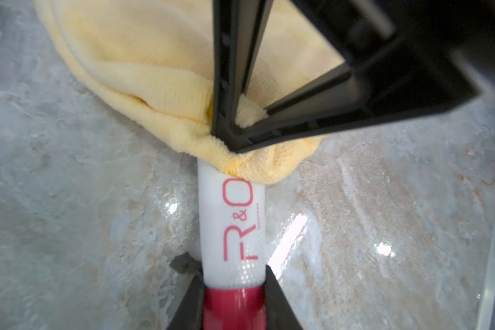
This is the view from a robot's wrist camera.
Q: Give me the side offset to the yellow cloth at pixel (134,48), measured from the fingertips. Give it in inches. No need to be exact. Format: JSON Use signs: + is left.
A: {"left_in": 2}
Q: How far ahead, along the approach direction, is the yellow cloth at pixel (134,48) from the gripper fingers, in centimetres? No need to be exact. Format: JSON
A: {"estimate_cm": 5}
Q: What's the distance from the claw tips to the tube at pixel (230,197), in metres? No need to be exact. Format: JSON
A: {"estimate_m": 0.04}
